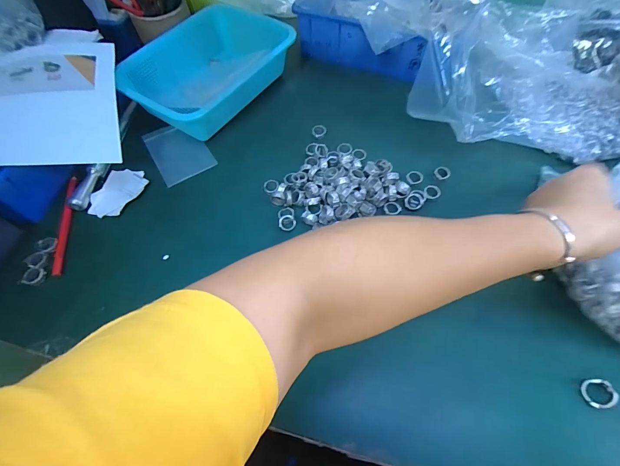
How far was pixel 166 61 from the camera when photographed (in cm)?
52.3

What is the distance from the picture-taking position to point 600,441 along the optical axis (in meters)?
0.29

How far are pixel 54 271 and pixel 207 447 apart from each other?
0.40m

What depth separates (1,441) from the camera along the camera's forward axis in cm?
9.3

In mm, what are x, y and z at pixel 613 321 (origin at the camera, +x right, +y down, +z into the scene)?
(300, 87, 306)

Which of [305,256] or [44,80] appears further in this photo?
[44,80]

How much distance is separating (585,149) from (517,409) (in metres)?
0.35

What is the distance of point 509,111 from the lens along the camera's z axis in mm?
424

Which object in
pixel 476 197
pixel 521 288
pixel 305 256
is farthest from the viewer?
pixel 476 197

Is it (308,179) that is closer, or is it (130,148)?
(308,179)

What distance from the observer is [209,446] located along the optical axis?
0.357 feet

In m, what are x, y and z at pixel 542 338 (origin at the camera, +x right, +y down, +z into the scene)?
(0.254, 0.115, 0.339)

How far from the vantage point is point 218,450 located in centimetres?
11.3

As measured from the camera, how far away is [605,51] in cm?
52.1

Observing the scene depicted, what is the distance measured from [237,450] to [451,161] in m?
0.45

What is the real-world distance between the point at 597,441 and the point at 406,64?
54.5 cm

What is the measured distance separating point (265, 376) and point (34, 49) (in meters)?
0.57

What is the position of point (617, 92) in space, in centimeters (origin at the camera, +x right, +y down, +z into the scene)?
(43.8, -20.0, 44.1)

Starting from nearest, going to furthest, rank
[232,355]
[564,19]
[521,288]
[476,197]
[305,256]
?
1. [232,355]
2. [305,256]
3. [521,288]
4. [476,197]
5. [564,19]

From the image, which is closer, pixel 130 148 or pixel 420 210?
pixel 420 210

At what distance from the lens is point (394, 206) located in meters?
0.42

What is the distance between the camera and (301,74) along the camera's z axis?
0.57 m
